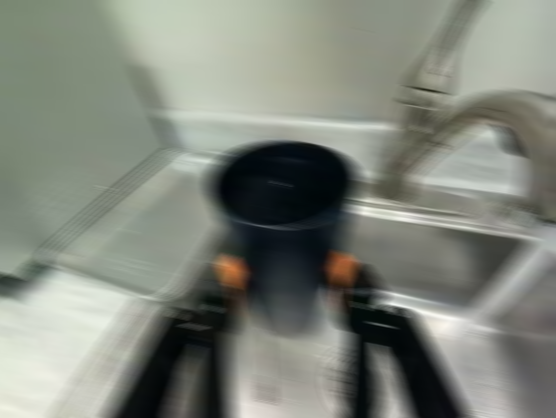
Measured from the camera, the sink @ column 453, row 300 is 406mm away.
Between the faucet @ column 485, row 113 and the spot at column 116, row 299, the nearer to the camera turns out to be the faucet @ column 485, row 113.
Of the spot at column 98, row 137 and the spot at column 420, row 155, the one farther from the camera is the spot at column 98, row 137.
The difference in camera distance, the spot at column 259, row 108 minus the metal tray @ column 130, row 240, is 79mm.
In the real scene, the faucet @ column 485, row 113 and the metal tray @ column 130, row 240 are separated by 473mm, point to point.
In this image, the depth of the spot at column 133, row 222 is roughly 379mm.
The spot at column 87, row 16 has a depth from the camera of 284mm.
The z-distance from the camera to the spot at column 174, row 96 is 455mm.
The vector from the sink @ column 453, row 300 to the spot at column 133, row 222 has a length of 634mm.
